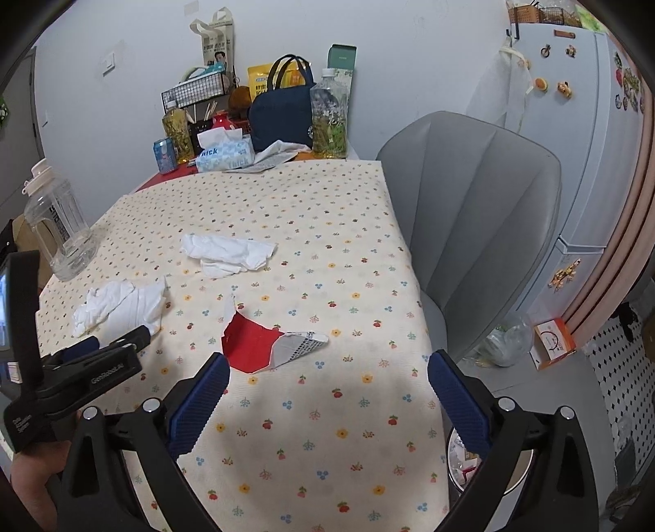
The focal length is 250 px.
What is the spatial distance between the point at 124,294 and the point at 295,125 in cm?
55.8

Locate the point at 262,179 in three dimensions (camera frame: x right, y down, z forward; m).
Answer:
(-0.133, -0.208, 0.475)

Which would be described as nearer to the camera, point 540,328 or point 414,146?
point 414,146

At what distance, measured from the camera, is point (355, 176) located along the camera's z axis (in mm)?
469

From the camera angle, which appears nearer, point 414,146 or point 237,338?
point 237,338

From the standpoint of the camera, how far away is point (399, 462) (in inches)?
5.27

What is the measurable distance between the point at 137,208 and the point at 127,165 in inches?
30.36

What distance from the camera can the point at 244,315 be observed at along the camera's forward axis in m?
0.231

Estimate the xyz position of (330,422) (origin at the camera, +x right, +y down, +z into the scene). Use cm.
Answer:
(0.3, 10.1, 15.9)

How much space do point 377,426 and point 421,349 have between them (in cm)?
7.8

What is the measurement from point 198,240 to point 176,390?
23.9 cm

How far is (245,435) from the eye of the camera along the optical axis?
150 millimetres

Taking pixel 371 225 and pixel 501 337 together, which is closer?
pixel 371 225

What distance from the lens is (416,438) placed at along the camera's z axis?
0.478ft

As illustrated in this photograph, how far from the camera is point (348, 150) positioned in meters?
0.625

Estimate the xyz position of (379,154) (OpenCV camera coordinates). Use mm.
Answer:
(137, -327, 588)

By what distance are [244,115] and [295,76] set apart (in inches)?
10.46

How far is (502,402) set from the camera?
0.063 meters

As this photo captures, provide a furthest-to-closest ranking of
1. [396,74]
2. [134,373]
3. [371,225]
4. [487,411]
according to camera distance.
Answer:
[396,74]
[371,225]
[134,373]
[487,411]

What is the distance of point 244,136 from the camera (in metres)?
0.538

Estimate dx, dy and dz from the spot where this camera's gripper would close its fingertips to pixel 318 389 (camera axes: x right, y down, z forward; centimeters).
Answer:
(-0.8, 4.6, 4.9)

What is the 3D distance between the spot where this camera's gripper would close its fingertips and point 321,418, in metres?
0.071

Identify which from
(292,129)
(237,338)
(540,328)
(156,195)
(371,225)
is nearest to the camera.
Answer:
(237,338)

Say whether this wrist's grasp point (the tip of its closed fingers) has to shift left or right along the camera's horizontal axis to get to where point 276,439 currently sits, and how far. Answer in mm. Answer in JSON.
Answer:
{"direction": "left", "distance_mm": 37}

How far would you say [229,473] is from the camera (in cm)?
12.7

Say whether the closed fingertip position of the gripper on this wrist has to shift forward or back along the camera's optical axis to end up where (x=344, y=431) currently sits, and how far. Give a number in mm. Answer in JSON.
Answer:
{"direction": "forward", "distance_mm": 24}

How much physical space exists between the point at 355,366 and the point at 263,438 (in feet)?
0.301
